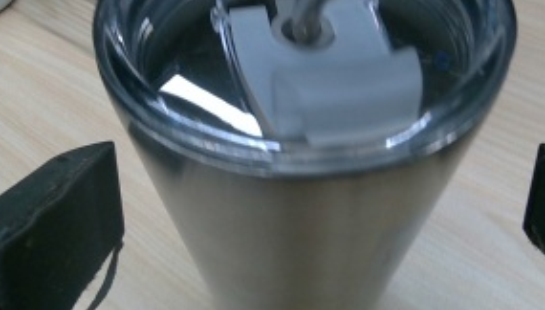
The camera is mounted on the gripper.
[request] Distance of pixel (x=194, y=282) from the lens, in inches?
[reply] About 8.6 in.
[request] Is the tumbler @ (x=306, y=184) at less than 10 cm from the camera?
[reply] Yes
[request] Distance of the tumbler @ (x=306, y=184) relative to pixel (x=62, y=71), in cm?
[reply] roughly 28.9 cm
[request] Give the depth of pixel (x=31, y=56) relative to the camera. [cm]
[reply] Estimated at 32.3 cm.
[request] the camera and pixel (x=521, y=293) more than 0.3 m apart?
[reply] No
